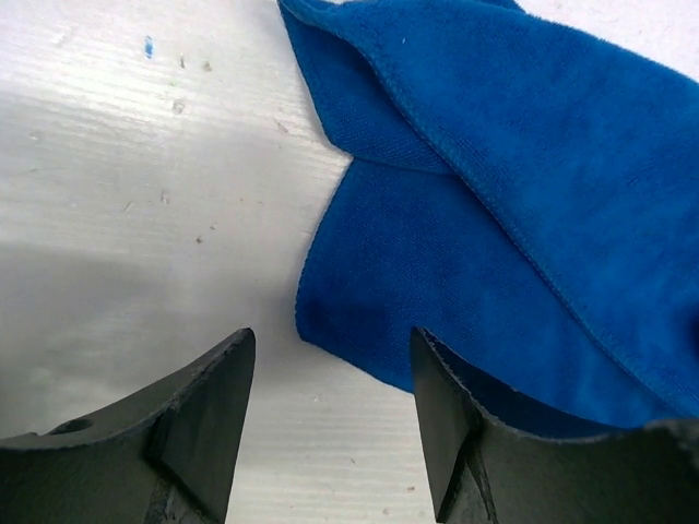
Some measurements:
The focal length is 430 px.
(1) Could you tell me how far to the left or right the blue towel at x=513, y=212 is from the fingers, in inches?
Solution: 2.7in right, more or less.
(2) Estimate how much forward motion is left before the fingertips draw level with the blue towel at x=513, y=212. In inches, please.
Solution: Estimated 1.7in.
